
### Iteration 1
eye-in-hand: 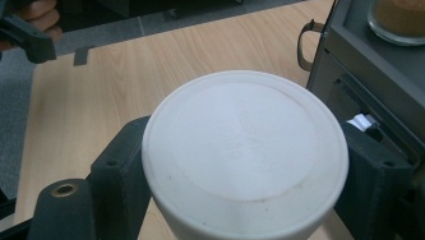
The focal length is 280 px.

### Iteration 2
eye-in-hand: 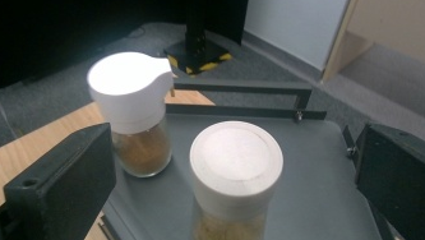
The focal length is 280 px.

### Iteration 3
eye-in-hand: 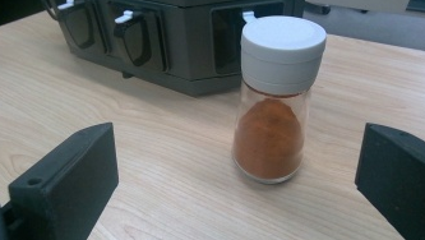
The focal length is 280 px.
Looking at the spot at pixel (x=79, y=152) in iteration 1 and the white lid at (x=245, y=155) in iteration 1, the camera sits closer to the white lid at (x=245, y=155) in iteration 1.
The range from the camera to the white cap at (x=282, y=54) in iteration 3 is 20.1 centimetres.
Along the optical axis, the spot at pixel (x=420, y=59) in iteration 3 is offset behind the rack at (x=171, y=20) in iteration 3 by 14.9 centimetres.
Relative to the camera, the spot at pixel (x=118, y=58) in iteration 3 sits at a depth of 45.8 centimetres.
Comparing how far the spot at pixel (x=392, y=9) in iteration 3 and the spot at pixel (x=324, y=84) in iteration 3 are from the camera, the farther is the spot at pixel (x=392, y=9) in iteration 3.
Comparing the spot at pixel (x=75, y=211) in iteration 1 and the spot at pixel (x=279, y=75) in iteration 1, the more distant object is the spot at pixel (x=279, y=75) in iteration 1.
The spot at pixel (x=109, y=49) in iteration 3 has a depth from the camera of 45.5 centimetres.
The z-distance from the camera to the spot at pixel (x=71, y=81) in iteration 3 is 46.7 centimetres.
